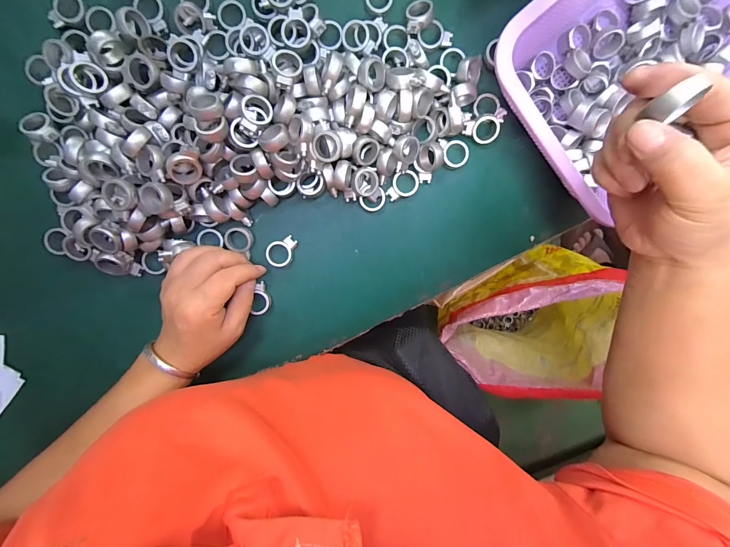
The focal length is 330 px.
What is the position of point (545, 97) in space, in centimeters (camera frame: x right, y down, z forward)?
(17.1, -16.7, 31.4)

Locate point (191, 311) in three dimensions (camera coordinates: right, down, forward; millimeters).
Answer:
(-147, 32, 281)

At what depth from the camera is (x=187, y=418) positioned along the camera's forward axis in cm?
23.4

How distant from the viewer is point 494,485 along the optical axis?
201 millimetres

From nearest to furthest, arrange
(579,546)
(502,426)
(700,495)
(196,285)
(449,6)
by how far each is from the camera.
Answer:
(579,546), (700,495), (196,285), (449,6), (502,426)

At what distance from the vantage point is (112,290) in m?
0.363

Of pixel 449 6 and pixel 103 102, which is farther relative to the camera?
pixel 449 6

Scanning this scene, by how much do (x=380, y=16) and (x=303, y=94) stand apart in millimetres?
108

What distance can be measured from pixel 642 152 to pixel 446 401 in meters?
0.304

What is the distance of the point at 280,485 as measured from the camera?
0.619ft

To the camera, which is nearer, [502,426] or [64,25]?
[64,25]

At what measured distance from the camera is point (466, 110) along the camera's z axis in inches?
12.95

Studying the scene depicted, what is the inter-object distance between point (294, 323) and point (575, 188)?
29.0cm

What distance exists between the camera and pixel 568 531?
18.1 centimetres

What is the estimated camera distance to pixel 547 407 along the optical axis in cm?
99.0

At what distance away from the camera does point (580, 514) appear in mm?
194

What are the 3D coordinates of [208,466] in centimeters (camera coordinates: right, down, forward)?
(-9.6, 11.8, 20.3)

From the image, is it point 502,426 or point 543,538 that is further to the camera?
point 502,426

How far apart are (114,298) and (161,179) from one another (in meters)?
0.174

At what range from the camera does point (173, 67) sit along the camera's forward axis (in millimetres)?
288

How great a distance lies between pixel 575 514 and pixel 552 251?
0.683 meters

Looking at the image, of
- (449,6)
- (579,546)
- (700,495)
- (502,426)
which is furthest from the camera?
(502,426)
